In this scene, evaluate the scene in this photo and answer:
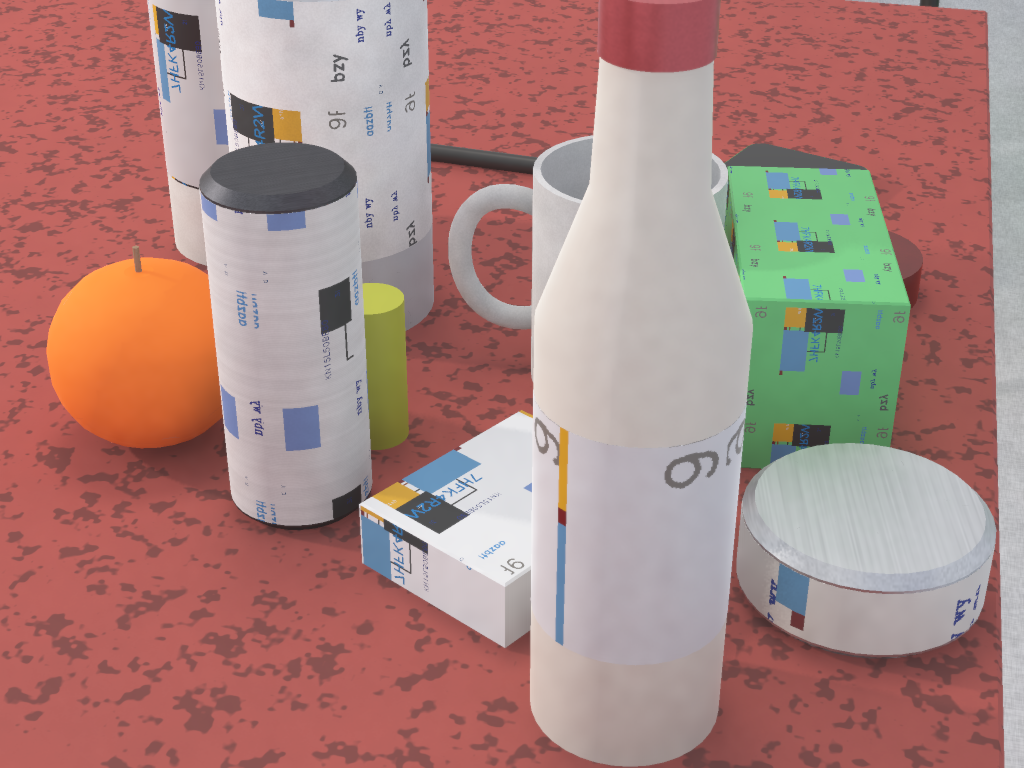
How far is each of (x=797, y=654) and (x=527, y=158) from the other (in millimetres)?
407

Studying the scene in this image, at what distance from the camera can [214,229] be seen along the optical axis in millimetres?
534

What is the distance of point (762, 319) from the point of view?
59.2 cm

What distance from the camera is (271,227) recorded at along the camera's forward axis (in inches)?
20.63

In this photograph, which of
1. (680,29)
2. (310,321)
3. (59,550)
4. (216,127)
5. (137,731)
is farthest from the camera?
(216,127)

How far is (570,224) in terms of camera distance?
62.1 centimetres

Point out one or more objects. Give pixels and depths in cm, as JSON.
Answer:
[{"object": "bottle", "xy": [639, 410], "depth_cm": 42.2}, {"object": "box", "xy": [816, 308], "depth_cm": 58.9}]

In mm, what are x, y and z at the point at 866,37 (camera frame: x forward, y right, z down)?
(1073, 237, -231)

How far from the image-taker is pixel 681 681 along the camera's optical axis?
474 mm

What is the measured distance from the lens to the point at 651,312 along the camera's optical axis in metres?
0.413

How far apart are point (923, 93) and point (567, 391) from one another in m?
0.628

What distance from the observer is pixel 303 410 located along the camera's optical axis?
1.839 feet

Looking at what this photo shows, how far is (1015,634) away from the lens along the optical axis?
1893 mm

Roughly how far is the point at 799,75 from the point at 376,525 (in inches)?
22.10

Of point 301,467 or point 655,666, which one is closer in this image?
point 655,666

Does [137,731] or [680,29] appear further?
[137,731]

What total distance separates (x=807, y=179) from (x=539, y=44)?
1.361 ft

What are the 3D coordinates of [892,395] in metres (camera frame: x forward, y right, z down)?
(0.605, 0.143, 0.004)
